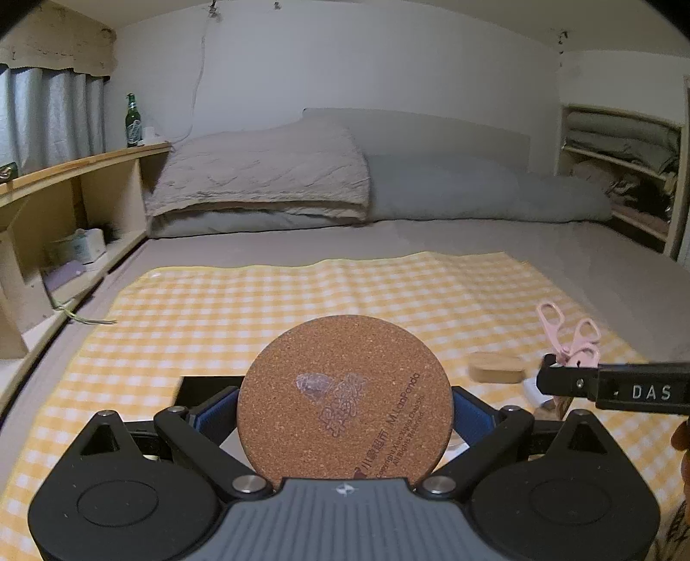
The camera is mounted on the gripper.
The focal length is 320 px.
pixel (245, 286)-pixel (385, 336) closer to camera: pixel (385, 336)
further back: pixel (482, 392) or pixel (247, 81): pixel (247, 81)
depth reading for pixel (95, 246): 68.0 cm
